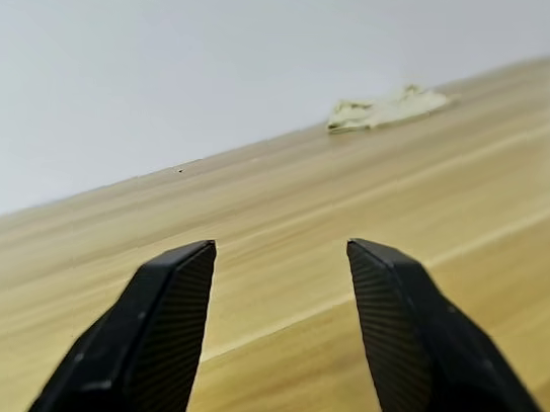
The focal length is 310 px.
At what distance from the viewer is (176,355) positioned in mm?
68

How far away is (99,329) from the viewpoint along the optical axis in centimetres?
5.7

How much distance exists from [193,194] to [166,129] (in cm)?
23.7

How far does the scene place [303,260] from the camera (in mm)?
236

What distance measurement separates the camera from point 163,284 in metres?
0.066

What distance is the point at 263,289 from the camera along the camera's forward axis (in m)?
0.212

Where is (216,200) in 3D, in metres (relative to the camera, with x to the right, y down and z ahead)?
(-0.077, -0.006, 0.399)

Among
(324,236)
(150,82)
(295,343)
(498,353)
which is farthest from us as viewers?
(150,82)

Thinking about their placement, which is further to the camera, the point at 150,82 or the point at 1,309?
the point at 150,82

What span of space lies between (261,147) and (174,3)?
0.287m

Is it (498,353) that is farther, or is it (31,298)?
(31,298)

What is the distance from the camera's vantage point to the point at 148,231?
36.4 cm

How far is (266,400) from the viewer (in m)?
0.135

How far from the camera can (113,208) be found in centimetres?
47.9

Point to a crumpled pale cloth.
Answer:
[385, 108]

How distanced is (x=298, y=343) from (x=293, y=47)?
591 millimetres

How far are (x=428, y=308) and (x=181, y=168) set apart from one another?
23.24 inches

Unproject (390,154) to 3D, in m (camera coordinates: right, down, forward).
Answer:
(0.151, -0.067, 0.405)
